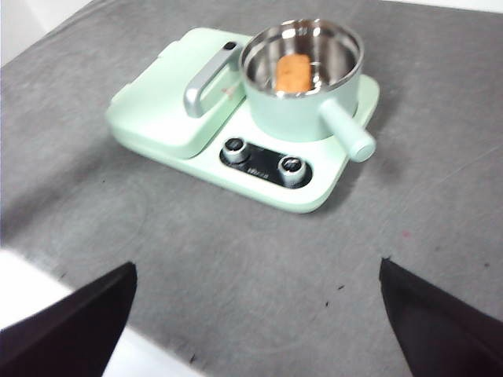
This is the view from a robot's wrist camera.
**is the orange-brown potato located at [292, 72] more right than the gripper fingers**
Yes.

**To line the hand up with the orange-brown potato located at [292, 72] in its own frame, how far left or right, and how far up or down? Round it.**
It's 0.04 meters to the right and 0.05 meters up.

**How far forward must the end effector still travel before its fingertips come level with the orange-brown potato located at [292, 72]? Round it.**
0.36 meters in the pointing direction.

